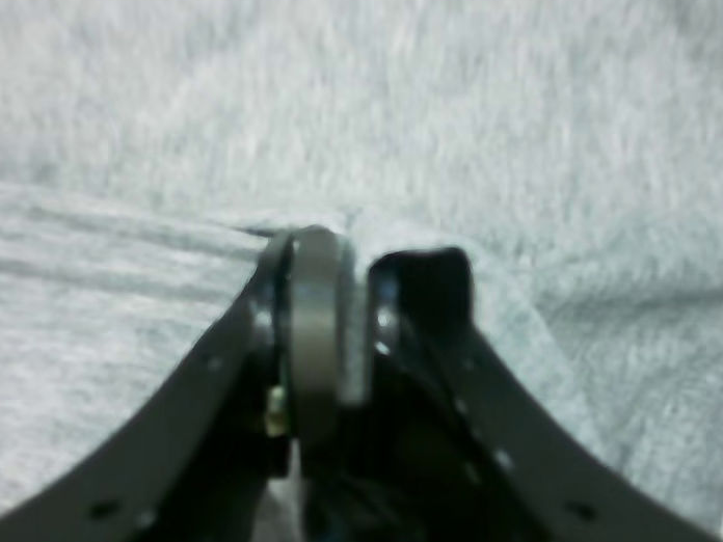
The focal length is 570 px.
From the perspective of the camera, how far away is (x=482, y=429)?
7.0 centimetres

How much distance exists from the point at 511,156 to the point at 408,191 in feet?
0.084

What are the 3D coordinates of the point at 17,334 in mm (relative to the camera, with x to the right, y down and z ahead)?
(-74, 14, 123)

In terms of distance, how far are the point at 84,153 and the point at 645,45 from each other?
13.6 cm

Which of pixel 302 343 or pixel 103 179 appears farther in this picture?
pixel 103 179

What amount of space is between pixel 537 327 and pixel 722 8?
0.097 metres

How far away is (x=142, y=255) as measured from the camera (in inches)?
4.90

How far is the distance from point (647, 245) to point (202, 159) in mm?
104

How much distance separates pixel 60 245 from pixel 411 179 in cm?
7.8

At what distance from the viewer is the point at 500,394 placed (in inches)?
3.04

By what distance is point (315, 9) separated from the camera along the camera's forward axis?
5.51 inches

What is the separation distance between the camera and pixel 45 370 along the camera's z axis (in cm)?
12.2

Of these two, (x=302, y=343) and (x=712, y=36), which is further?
(x=712, y=36)

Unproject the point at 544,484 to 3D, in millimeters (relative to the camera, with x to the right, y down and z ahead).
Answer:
(20, 23, 61)

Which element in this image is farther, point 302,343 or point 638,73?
point 638,73

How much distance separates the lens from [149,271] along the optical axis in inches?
4.89

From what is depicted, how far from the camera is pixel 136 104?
138 millimetres

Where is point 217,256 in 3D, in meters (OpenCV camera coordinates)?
(-0.031, -0.003, 0.124)

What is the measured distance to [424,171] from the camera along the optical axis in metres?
0.132

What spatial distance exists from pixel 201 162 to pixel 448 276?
0.227 ft

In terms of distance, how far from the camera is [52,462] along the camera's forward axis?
117 mm
